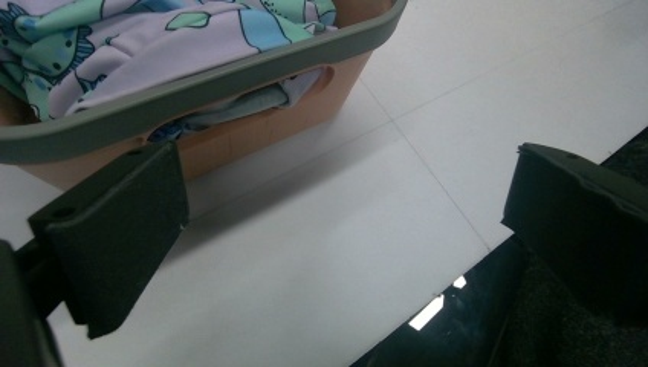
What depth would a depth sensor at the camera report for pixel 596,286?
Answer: 68 mm
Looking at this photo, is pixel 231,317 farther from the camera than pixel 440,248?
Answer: No
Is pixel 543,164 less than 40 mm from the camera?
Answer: No
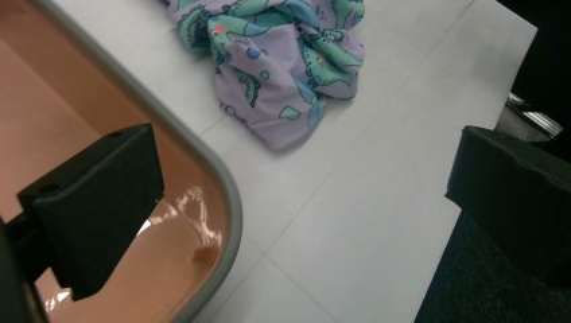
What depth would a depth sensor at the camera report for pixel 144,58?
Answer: 235 mm
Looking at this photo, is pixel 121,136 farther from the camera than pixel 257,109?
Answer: No
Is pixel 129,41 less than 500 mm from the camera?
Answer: Yes
